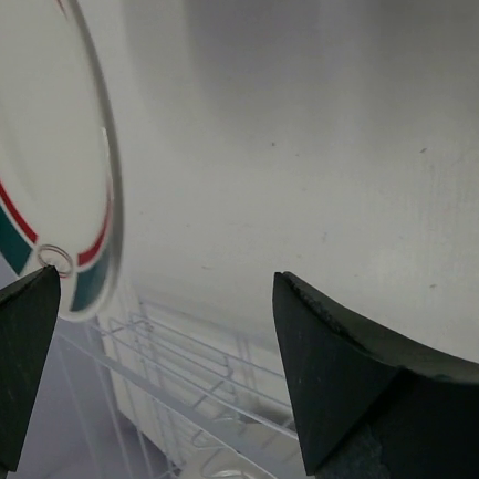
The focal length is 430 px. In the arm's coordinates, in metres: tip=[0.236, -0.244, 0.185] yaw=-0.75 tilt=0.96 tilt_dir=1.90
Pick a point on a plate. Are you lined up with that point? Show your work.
Plate: pixel (4, 40)
Going straight down, the gripper lands at: (415, 170)
Error right in the image ≈ -0.129 m
Error up in the image ≈ 0.068 m
Image right, in the arm's axes = (cos(yaw), sin(yaw)) = (cos(-0.75), sin(-0.75)) = (0.732, -0.682)
Image up, in the arm's axes = (-sin(yaw), cos(yaw)) = (0.682, 0.732)
Move = error right · image right + error up · image up = -0.129 · (0.732, -0.682) + 0.068 · (0.682, 0.732) = (-0.048, 0.138) m
Goal = tip + move = (0.236, -0.244) + (-0.048, 0.138) = (0.188, -0.106) m
Length of the move = √((-0.048)² + 0.138²) = 0.146 m
Lined up (within 0.02 m)? 0.146 ≥ 0.02, so no
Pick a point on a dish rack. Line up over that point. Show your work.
Dish rack: pixel (185, 381)
Going straight down, the gripper lands at: (415, 170)
Error right in the image ≈ -0.205 m
Error up in the image ≈ -0.342 m
Image right, in the arm's axes = (cos(yaw), sin(yaw)) = (cos(-0.75), sin(-0.75)) = (0.732, -0.682)
Image up, in the arm's axes = (-sin(yaw), cos(yaw)) = (0.682, 0.732)
Move = error right · image right + error up · image up = -0.205 · (0.732, -0.682) + (-0.342) · (0.682, 0.732) = (-0.383, -0.111) m
Goal = tip + move = (0.236, -0.244) + (-0.383, -0.111) = (-0.147, -0.355) m
Length of the move = √((-0.383)² + (-0.111)²) = 0.399 m
Lined up before moving (within 0.02 m)? 0.399 ≥ 0.02, so no
